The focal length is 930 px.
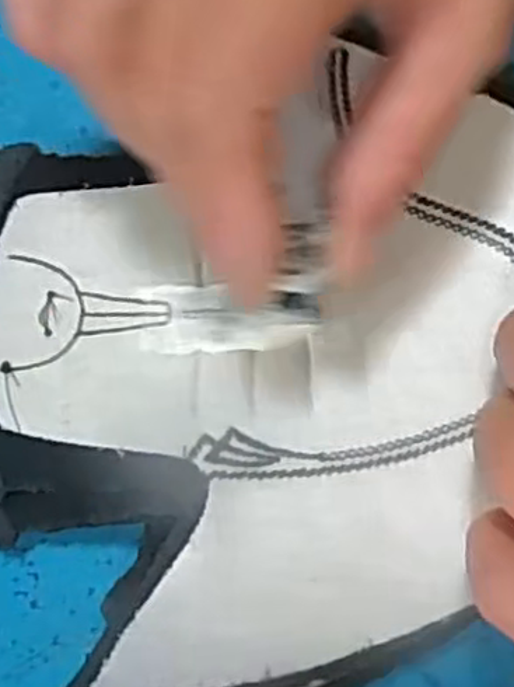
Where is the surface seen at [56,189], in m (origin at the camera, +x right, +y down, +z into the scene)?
(-0.049, -0.037, 0.236)

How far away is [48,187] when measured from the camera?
0.24 meters

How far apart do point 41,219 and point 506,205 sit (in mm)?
114

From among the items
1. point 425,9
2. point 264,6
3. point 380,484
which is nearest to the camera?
point 264,6

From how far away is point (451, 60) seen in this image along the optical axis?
0.18 m

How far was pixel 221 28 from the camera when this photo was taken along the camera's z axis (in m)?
0.16

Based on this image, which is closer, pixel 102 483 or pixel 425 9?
pixel 425 9

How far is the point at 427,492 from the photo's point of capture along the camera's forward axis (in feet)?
0.69

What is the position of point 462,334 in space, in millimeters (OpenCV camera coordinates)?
(49, -2, 221)

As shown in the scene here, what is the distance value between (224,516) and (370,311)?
6.0 centimetres

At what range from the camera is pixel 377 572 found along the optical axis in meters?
0.20

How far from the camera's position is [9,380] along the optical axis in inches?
8.75

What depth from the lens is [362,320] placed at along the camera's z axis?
0.22 meters

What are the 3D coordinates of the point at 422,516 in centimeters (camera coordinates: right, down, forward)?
(3.8, 4.0, 20.9)

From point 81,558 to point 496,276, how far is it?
0.397 ft

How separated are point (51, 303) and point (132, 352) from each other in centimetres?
2.4

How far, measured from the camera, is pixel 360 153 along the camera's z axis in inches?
7.20

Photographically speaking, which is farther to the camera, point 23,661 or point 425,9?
point 23,661

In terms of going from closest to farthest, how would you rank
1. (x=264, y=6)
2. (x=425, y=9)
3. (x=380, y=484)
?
(x=264, y=6)
(x=425, y=9)
(x=380, y=484)

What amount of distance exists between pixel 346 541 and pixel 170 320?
68 mm

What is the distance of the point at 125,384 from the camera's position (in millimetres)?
221
